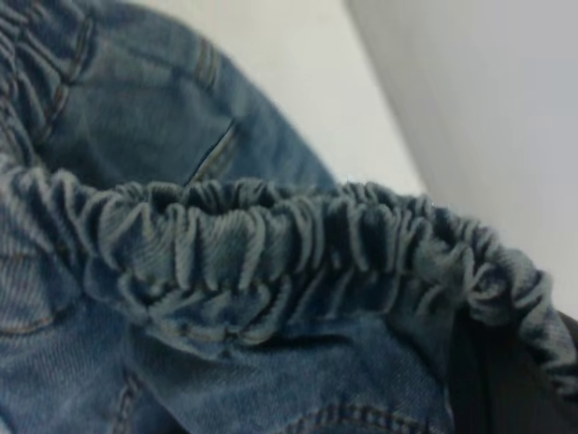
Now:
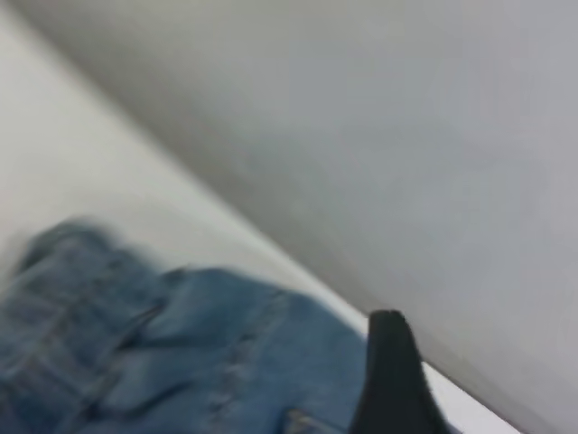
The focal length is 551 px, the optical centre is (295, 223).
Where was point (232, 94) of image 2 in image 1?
out of view
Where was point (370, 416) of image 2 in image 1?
on the gripper
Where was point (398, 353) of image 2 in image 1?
on the gripper
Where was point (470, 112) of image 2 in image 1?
out of view
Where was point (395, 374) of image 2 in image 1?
on the gripper
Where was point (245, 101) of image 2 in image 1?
out of view
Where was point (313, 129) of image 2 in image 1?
out of view
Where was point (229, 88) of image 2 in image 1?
out of view
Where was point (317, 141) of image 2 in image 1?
out of view
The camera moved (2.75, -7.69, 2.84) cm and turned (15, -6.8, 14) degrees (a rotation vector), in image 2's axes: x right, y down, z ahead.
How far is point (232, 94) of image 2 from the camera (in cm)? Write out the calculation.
Match in image 1: out of view, so can't triangulate
Estimated depth ≈ 31.7 cm
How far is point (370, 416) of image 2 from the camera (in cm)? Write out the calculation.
Match in image 1: it moves with the camera, so can't triangulate
Estimated depth ≈ 8.5 cm
